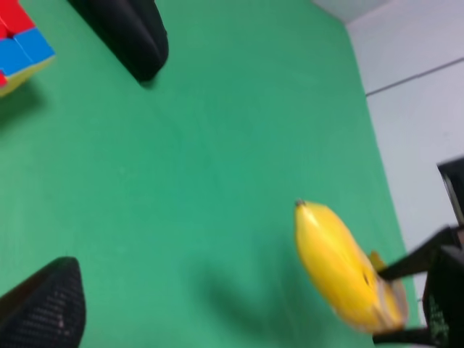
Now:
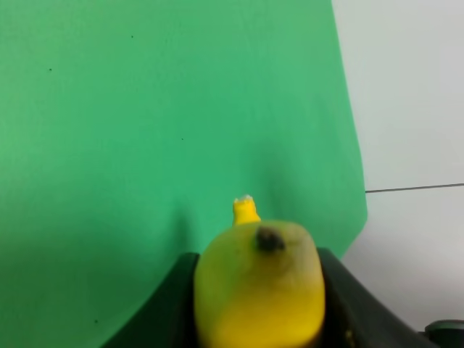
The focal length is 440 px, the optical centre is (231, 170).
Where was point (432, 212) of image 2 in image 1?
out of view
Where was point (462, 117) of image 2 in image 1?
out of view
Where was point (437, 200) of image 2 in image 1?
out of view
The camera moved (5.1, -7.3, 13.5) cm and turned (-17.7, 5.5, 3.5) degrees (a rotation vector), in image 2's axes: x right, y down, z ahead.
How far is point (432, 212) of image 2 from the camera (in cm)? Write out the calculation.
Same point in image 1: out of view, so can't triangulate
Depth ≈ 52.5 cm
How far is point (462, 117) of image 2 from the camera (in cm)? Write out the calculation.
Same point in image 1: out of view, so can't triangulate
Depth ≈ 47.9 cm
